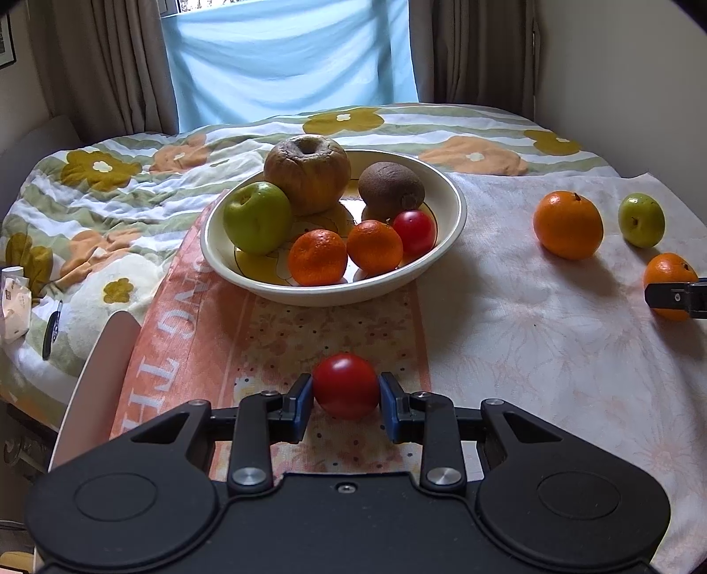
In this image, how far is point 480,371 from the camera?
0.168 metres

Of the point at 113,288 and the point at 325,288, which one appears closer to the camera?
the point at 325,288

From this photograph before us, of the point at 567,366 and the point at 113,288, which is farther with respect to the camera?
the point at 113,288

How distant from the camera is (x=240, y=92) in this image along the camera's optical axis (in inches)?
48.07

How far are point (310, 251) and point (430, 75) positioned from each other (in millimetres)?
1432

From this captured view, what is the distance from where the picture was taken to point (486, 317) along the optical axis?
192 mm

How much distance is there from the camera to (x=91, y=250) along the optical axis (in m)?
0.644

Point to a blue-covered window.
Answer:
(287, 58)

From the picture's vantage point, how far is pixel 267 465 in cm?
6.6

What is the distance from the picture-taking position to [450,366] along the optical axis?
173mm

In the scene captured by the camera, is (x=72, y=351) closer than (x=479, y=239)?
No

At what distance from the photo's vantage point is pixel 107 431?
0.148 metres

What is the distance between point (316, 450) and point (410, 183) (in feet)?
0.647

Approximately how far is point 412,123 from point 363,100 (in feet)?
1.917

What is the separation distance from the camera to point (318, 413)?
0.162 metres

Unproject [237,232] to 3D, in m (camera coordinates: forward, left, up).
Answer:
(0.218, 0.076, 0.051)

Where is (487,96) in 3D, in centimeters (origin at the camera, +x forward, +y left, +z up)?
(117.6, -63.8, 95.4)

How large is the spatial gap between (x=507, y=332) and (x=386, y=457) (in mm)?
104
